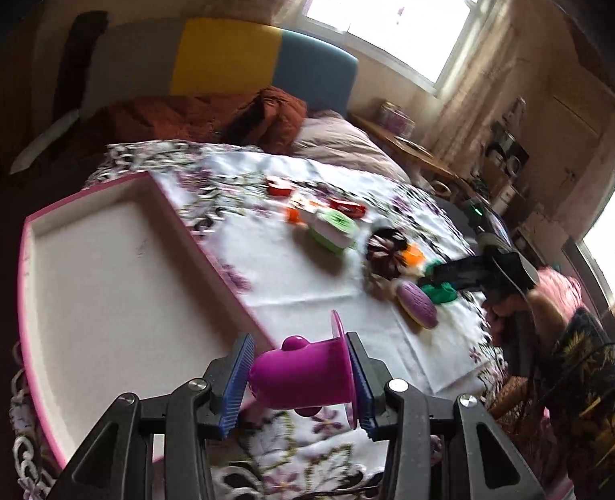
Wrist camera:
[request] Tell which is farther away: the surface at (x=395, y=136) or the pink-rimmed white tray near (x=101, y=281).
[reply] the surface at (x=395, y=136)
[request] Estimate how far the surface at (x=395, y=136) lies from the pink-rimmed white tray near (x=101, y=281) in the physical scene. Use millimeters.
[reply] approx. 1394 mm
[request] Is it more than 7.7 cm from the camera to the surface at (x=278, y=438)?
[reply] yes
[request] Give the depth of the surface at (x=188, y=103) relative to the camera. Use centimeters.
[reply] approx. 62.6 cm
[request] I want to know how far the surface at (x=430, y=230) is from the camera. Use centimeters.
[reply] approx. 51.1 cm
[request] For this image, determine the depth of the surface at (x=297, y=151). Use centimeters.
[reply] approx. 67.4 cm
